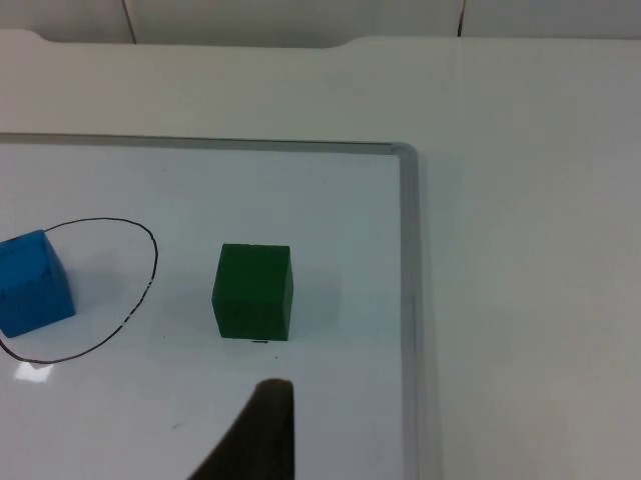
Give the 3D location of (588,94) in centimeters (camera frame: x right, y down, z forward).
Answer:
(27.0, -16.4, 62.0)

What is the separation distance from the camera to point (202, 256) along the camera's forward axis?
48.9 centimetres

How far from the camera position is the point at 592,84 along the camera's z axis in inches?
24.85

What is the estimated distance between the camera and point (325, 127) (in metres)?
0.597

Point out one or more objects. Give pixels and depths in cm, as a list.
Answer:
- green cube (252,292): 39.8 cm

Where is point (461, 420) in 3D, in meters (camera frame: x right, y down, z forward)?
(0.091, 0.104, 0.392)

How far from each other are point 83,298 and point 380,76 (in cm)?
38.1

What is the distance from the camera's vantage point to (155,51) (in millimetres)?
699

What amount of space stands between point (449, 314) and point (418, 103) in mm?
263

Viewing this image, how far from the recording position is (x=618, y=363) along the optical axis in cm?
41.7

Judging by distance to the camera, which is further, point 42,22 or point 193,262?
point 42,22

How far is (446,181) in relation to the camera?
54.1cm

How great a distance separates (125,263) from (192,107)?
21.2 cm

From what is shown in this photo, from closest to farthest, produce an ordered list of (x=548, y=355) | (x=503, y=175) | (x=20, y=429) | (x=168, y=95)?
(x=20, y=429), (x=548, y=355), (x=503, y=175), (x=168, y=95)

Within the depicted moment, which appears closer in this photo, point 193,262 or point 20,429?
point 20,429

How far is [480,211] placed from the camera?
0.515m

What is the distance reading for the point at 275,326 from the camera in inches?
16.44

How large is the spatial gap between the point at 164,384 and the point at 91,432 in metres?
0.053
